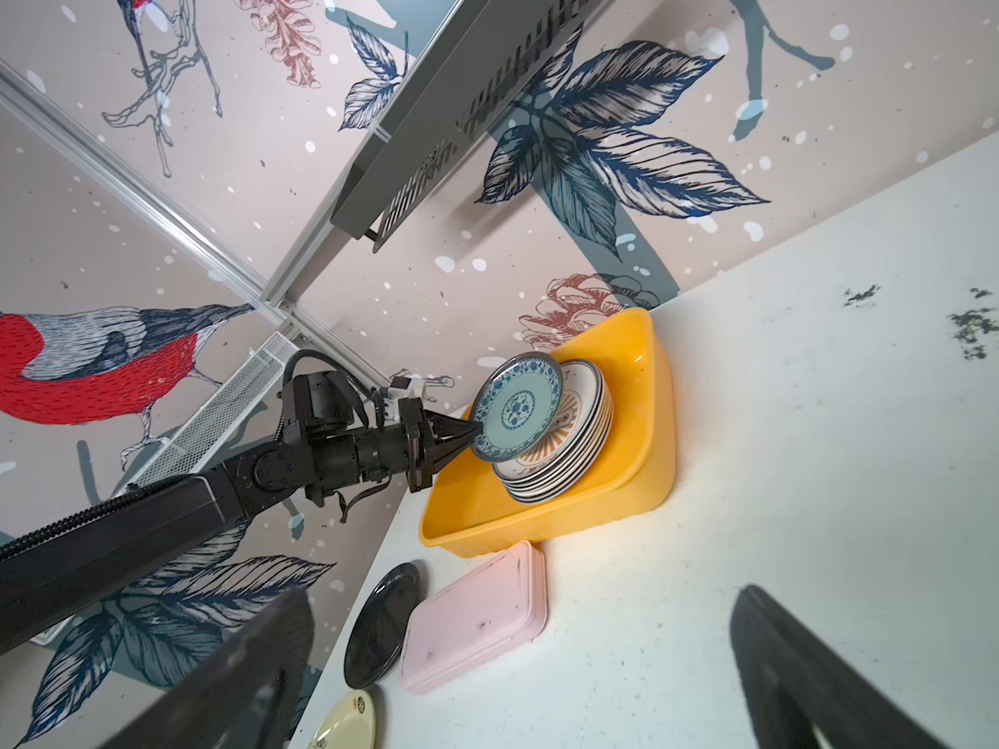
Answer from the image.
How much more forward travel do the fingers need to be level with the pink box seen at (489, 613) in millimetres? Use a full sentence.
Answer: The remaining forward travel before the fingers are even with the pink box is 217 mm.
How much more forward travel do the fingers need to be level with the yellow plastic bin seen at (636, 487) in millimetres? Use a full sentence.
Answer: The remaining forward travel before the fingers are even with the yellow plastic bin is 221 mm.
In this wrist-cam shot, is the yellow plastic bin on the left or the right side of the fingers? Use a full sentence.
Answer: The lateral correction needed for the yellow plastic bin is to the right.
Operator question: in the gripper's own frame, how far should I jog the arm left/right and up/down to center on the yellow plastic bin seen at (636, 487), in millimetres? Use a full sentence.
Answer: The sideways and vertical offset from the gripper's axis to the yellow plastic bin seen at (636, 487) is 101 mm right and 167 mm down.
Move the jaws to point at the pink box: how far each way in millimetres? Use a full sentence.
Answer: Relative to where the gripper currently aims, the pink box lies 31 mm left and 318 mm down.
